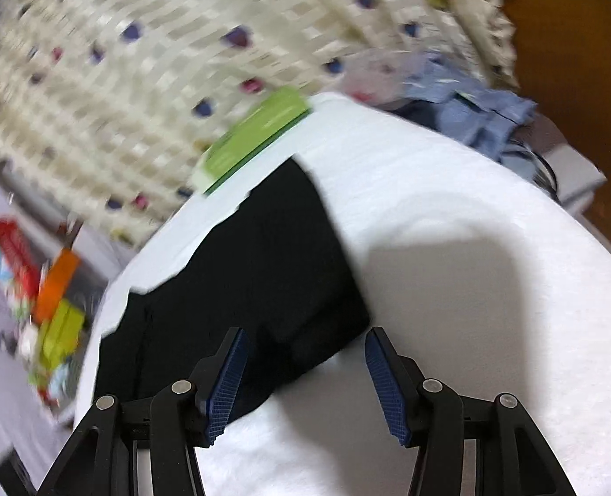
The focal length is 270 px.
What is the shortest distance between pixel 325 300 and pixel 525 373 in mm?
105

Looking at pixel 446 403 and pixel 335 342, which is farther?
pixel 335 342

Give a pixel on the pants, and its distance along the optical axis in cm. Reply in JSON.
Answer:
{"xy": [253, 277], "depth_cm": 18.8}

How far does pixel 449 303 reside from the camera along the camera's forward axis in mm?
114

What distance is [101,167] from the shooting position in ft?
1.621

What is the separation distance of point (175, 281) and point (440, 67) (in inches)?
24.29

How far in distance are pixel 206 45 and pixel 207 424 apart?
63.1 centimetres

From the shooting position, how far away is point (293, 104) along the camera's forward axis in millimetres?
385

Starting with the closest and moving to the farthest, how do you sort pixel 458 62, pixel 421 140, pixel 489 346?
pixel 489 346 → pixel 421 140 → pixel 458 62

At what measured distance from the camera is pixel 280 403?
0.133 metres

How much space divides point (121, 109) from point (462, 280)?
2.333ft

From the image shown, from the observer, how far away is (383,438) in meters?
0.092

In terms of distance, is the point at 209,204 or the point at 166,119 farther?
the point at 166,119

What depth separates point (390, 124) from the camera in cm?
24.5

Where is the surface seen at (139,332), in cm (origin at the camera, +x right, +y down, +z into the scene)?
(-20.3, 10.0, 27.6)

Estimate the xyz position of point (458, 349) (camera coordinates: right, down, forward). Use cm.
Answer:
(6.7, 4.3, 9.9)

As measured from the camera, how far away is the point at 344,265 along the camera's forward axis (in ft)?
0.504

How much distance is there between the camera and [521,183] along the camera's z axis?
4.80 inches
